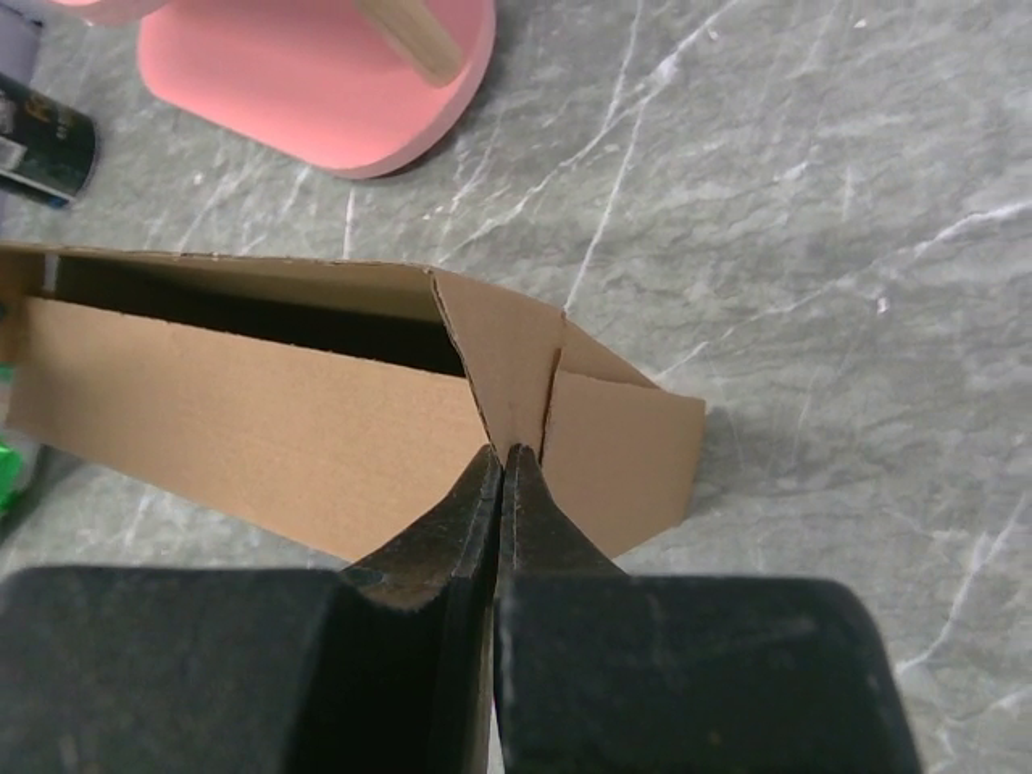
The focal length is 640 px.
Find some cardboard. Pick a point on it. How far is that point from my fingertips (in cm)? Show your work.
Where the fingertips would meet: at (505, 462), depth ≈ 14.9 cm
Cardboard: at (310, 399), depth ≈ 19.0 cm
Ahead = object depth - fingertip depth = 19.0 - 14.9 = 4.1 cm
Right of the fingertips ≈ -6.0 cm
Down from the fingertips ≈ -1.4 cm
Total distance = sqrt(ahead^2 + right^2 + down^2) = sqrt(4.1^2 + (-6.0)^2 + (-1.4)^2) = 7.4 cm
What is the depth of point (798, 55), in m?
0.339
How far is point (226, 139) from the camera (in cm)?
54.2
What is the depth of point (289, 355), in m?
0.194
